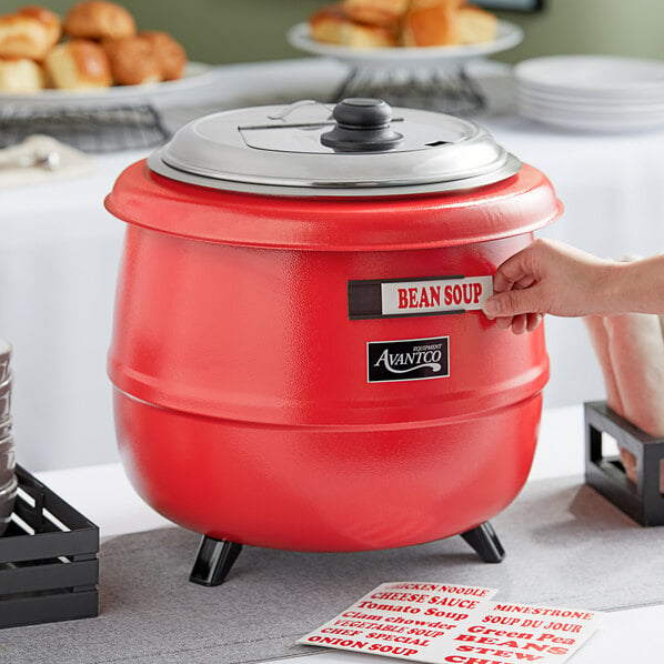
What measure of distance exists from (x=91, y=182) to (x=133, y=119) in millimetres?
785

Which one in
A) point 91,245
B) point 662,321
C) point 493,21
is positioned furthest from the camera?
point 493,21

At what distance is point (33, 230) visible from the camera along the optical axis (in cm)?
318

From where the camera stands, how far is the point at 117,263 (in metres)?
3.24

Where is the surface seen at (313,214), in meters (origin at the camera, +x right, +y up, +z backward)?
(-0.01, 0.08, -1.48)

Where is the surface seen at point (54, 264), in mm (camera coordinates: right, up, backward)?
(-411, 100, -3218)

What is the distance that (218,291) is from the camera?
1.54 m

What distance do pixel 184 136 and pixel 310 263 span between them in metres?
0.20

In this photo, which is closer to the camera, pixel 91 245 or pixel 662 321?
pixel 662 321

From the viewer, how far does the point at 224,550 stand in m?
1.68

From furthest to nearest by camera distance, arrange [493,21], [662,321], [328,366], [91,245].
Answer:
[493,21] → [91,245] → [662,321] → [328,366]

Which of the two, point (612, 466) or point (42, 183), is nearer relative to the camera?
point (612, 466)

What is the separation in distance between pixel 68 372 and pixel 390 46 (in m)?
1.18

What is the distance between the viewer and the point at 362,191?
1.51m

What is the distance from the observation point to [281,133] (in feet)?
5.44

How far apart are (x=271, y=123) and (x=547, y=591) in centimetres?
42

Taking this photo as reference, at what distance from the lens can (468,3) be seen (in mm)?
5907

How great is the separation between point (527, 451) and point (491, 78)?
338 cm

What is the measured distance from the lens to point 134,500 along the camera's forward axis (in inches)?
78.0

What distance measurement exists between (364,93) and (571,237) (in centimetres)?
84

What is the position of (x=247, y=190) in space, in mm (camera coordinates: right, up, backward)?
(-60, 99, -1525)

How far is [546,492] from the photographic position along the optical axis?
199cm

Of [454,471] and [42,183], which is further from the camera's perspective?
[42,183]
